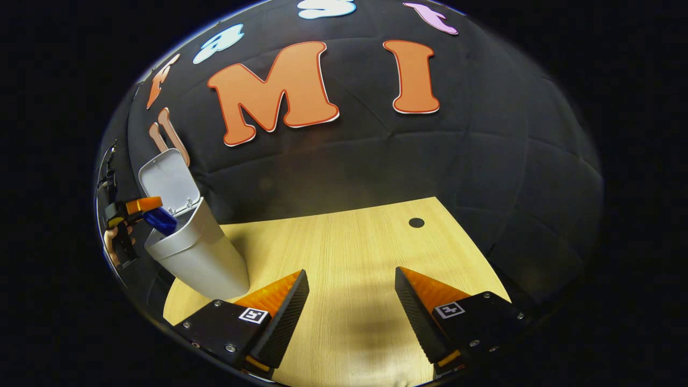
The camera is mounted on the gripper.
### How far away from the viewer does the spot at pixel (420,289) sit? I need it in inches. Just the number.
3.9

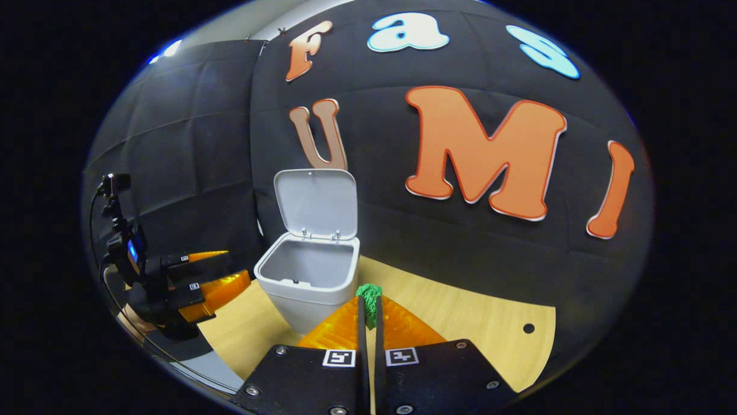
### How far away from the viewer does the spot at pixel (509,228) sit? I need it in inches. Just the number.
15.9

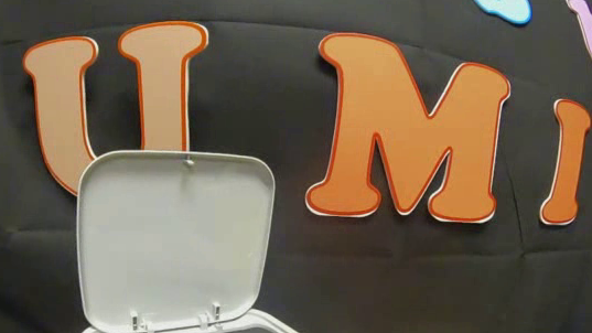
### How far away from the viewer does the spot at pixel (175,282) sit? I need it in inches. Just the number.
13.2

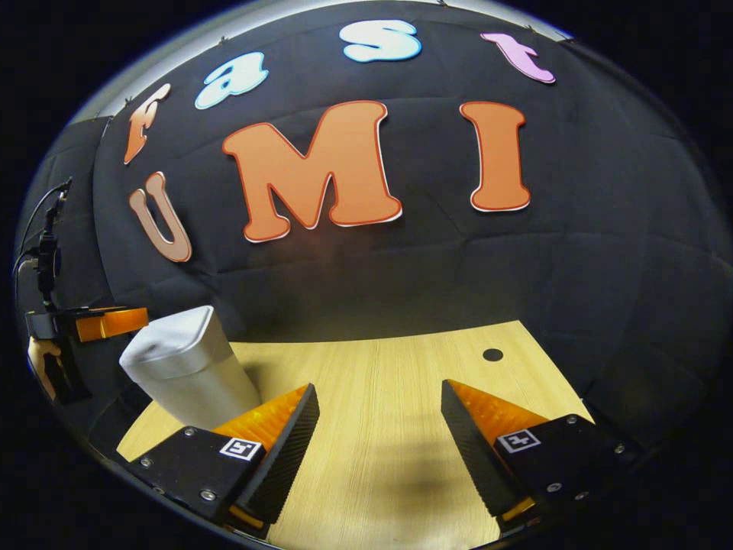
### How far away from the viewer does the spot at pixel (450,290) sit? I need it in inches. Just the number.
23.1

